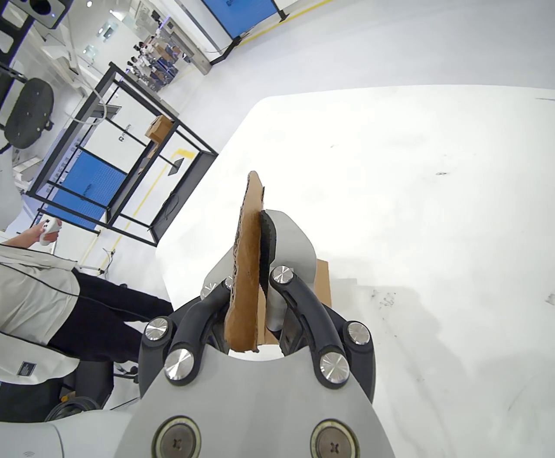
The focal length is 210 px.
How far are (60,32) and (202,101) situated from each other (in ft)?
9.80

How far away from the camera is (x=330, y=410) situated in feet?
0.17

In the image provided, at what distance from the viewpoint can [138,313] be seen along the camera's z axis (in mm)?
975

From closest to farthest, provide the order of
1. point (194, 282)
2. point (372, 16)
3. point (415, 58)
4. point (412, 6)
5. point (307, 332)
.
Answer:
point (307, 332), point (194, 282), point (415, 58), point (412, 6), point (372, 16)

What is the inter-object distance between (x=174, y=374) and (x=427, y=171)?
32.0cm

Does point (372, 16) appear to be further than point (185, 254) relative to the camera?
Yes

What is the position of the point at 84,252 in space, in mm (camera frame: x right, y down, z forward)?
(-3279, 524, 3513)

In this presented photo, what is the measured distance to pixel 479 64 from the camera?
923 mm

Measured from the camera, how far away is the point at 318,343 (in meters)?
0.07

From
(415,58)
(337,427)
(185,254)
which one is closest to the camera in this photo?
(337,427)

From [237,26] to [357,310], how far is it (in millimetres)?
4373

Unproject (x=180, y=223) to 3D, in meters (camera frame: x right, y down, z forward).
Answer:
(-0.268, 0.005, 0.607)

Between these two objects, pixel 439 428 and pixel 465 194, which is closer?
pixel 439 428

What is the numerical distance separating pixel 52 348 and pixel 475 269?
109.8cm

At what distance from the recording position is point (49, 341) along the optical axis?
2.065ft

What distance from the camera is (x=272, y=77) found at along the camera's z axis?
7.104 ft

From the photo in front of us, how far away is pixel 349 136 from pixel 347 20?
228.2cm

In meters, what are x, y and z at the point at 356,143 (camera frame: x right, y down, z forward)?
(0.142, -0.131, 0.343)

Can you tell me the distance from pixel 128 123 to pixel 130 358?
378.6 cm

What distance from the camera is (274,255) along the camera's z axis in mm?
98

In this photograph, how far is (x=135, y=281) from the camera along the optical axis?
207.3 centimetres

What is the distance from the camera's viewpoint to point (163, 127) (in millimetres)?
1276

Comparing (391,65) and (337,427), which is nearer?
(337,427)
